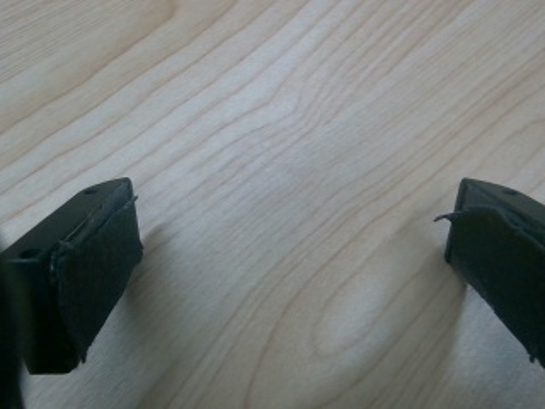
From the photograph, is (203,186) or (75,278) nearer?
(75,278)

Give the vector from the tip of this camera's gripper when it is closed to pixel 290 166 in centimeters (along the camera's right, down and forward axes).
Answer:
(-0.2, -1.4, 0.0)

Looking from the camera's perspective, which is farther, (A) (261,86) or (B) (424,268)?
(A) (261,86)

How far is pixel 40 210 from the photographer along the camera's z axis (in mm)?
105

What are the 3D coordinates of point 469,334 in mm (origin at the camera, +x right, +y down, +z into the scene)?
(49, 32, 92)

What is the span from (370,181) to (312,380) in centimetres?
5.7

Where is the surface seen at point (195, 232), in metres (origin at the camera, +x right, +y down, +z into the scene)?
(-0.022, 0.008, 0.103)

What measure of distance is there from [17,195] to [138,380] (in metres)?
0.065

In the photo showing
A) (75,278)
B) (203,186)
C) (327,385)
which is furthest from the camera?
(203,186)

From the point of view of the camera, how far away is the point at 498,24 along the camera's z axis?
13.8 cm

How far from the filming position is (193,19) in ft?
0.452

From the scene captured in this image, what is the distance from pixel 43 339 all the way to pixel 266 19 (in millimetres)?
126

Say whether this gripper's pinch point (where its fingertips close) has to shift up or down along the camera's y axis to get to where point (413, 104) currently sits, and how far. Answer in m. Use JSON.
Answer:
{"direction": "up", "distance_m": 0.035}

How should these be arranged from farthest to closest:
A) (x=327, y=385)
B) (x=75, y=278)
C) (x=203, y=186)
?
(x=203, y=186) > (x=327, y=385) > (x=75, y=278)

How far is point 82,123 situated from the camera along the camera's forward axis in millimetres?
118

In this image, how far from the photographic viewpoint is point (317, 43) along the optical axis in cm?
13.3

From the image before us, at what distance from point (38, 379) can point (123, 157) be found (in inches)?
2.46

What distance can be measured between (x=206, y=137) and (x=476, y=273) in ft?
0.270

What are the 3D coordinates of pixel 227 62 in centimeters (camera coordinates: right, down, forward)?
(-1.6, -5.0, 12.9)

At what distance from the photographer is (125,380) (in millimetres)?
87

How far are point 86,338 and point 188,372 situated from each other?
31mm

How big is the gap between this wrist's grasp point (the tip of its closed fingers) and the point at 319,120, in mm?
31

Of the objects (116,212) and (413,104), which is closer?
(116,212)

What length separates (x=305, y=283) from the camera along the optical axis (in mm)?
97

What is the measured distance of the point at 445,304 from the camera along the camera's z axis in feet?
0.313

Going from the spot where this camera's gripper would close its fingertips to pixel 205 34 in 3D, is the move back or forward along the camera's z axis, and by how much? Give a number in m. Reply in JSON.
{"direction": "forward", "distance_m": 0.023}

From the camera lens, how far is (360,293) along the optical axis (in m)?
0.096
